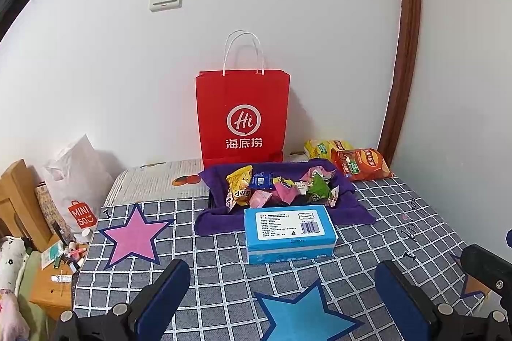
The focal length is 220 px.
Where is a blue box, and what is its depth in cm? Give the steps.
Location: (281, 233)
Edge pixels: (245, 236), (334, 230)
Span in pixels = √((334 − 245)² + (236 − 230)²) = 89 px
True span ≈ 15.4 cm
Depth = focal length × true span / span in pixels = 220 × 15.4 / 89 = 38.1 cm
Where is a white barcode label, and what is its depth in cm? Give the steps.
Location: (297, 223)
Edge pixels: (256, 226), (320, 221)
Span in pixels = √((320 − 256)² + (226 − 221)²) = 64 px
True span ≈ 11.3 cm
Depth = focal length × true span / span in pixels = 220 × 11.3 / 64 = 38.8 cm
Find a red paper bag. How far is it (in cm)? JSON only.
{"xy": [242, 107], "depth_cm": 49.8}
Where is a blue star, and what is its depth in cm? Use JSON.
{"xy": [303, 328], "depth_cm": 28.7}
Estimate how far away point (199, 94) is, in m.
0.448
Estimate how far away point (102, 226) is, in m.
0.391
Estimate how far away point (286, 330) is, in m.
0.283
